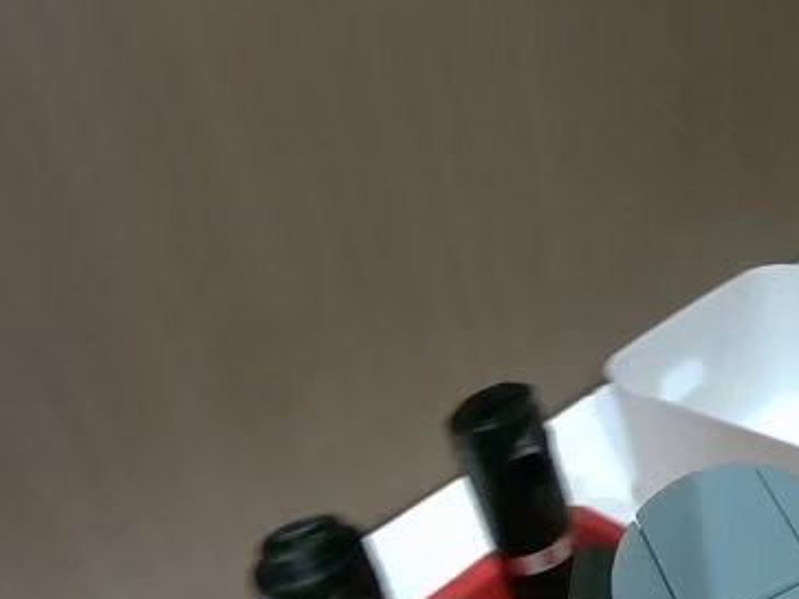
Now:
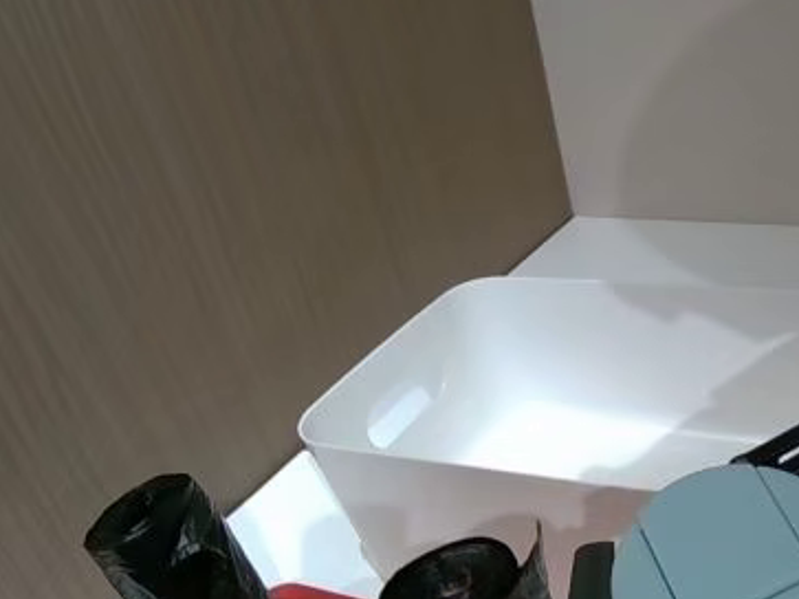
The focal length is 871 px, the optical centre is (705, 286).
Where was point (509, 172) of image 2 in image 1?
out of view
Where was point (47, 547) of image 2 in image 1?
[388, 428]
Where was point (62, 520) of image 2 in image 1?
[402, 409]
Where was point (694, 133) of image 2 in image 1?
out of view
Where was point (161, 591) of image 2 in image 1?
[499, 478]
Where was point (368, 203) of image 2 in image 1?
[680, 179]
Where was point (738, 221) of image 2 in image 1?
out of view
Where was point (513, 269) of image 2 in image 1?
out of view
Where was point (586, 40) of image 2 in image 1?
out of view
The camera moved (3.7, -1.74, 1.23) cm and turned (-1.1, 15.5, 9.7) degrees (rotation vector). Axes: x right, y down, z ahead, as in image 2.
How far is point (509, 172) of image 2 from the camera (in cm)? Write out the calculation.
Match in image 1: out of view, so can't triangulate
Depth: about 87.9 cm
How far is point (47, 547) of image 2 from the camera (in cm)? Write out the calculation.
Match in image 1: (388, 428)
Lens distortion: too large to triangulate
Depth: about 48.7 cm
